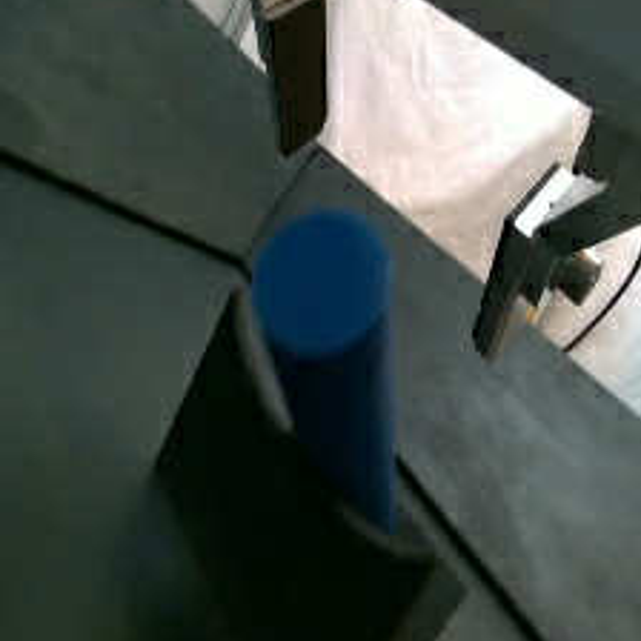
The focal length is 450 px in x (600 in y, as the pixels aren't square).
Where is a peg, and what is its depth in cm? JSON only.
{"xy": [321, 341], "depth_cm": 11.8}
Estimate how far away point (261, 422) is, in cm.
17.8
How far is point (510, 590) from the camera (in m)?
0.329
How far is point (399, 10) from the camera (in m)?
0.764
